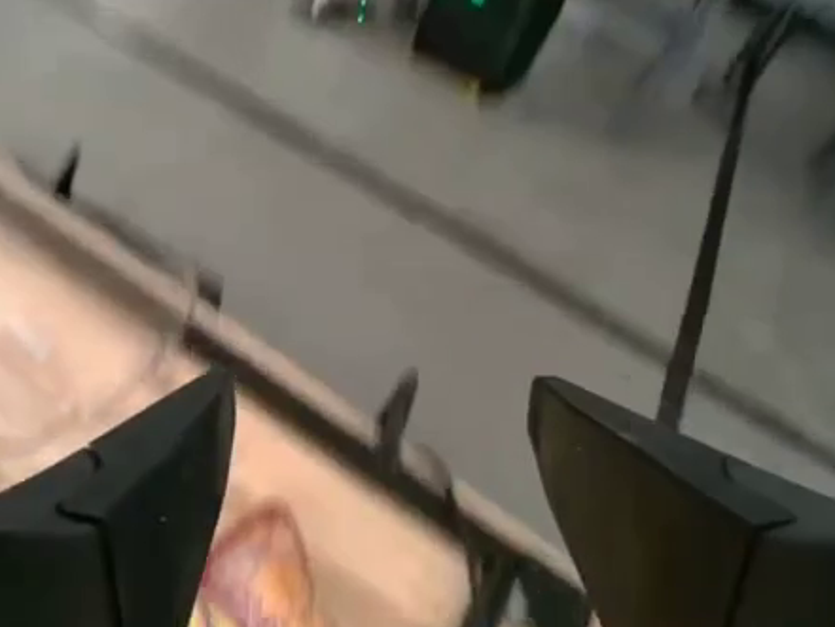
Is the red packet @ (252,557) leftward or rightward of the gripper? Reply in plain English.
Compared with the jaws, the red packet @ (252,557) is off to the left.
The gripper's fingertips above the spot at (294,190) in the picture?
No.
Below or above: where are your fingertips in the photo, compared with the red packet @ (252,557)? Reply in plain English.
In the photo, the fingertips are above the red packet @ (252,557).
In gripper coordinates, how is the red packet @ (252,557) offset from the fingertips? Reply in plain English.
In the end effector's own frame, reaching the red packet @ (252,557) takes a move of 0.062 m to the left, 0.250 m down and 0.222 m forward.
